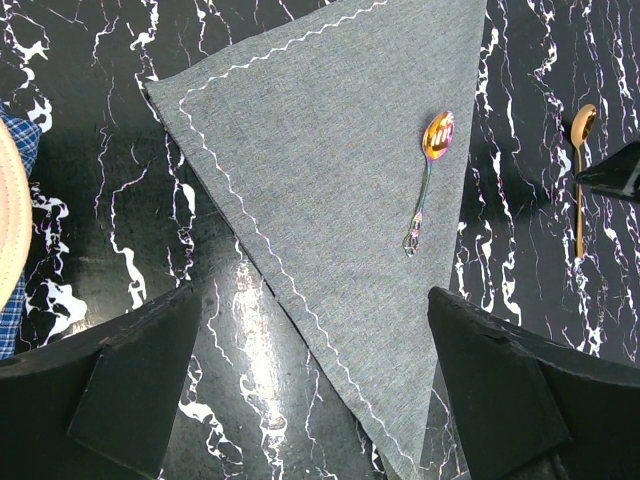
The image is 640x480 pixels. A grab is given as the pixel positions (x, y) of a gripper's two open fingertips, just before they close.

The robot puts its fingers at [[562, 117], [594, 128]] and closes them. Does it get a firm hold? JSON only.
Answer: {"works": true}

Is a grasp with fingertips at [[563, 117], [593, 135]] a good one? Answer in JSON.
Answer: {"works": true}

